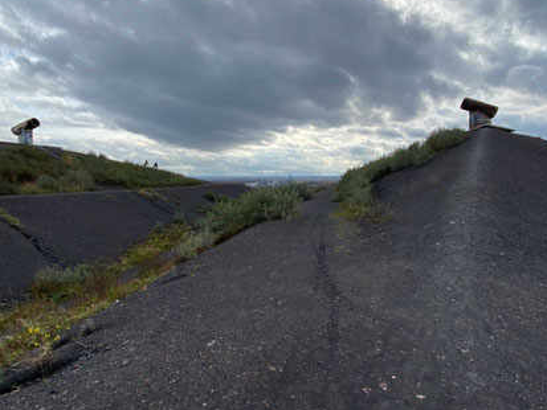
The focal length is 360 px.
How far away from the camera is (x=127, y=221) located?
1415 centimetres

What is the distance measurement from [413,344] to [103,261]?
9.47m

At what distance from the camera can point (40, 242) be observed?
10070 millimetres

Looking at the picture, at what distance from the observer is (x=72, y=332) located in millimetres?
5335

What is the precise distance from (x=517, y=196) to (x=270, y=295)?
22.9 feet

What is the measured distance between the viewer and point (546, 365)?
3.59m

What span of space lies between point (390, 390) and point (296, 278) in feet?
11.3

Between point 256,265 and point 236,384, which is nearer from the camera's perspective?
point 236,384

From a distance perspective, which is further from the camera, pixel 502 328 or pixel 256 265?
pixel 256 265

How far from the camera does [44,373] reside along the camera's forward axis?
439 cm

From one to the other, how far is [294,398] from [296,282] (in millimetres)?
3167

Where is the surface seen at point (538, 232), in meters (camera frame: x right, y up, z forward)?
(5.47, -0.57, 7.10)

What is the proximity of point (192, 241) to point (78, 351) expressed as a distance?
5.64m

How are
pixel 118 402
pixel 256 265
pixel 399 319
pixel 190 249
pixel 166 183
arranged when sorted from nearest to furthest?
pixel 118 402 < pixel 399 319 < pixel 256 265 < pixel 190 249 < pixel 166 183

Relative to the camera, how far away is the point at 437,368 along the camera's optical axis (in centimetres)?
362

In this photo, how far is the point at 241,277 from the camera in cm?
722

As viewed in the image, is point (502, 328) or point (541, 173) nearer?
point (502, 328)

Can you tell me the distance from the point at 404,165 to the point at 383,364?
12.4m

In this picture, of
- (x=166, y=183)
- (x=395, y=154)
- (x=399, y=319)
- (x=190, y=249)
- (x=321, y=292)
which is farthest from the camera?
(x=166, y=183)

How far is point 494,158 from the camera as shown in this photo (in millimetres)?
11701

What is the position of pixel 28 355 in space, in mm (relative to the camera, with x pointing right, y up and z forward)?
(-3127, -1935, 4718)

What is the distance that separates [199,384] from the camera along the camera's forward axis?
3754 mm

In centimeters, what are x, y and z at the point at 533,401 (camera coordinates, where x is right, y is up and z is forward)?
(239, -181, 314)
